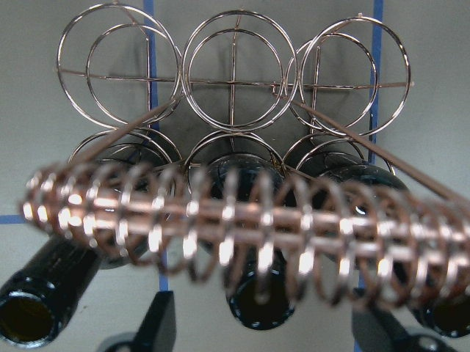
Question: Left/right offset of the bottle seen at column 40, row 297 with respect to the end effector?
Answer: Roughly 0.08 m left.

